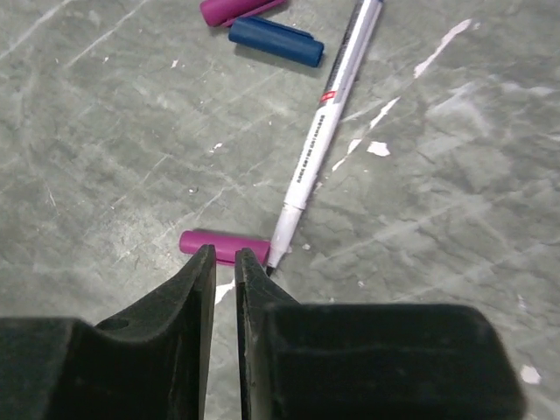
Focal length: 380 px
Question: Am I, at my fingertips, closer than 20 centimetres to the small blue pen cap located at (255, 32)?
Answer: yes

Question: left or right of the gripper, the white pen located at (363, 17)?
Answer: right

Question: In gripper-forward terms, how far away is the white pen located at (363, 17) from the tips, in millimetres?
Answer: 85

